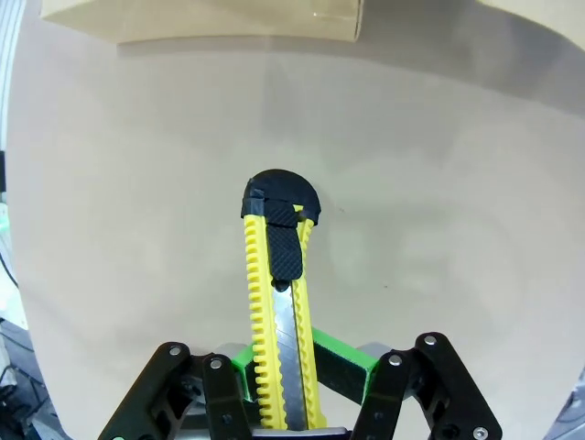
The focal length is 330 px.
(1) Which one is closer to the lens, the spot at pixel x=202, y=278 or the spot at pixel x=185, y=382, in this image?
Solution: The spot at pixel x=185, y=382.
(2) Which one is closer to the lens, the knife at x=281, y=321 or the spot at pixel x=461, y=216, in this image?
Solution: The knife at x=281, y=321.
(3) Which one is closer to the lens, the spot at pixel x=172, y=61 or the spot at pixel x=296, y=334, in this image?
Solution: The spot at pixel x=296, y=334.
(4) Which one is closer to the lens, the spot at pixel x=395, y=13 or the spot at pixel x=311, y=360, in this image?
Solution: The spot at pixel x=311, y=360.
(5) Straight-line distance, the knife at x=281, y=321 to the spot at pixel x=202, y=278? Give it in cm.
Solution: Roughly 14 cm.
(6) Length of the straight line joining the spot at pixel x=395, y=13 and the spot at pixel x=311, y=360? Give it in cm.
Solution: Roughly 20 cm.
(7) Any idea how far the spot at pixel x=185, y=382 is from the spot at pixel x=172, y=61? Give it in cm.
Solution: Roughly 20 cm.
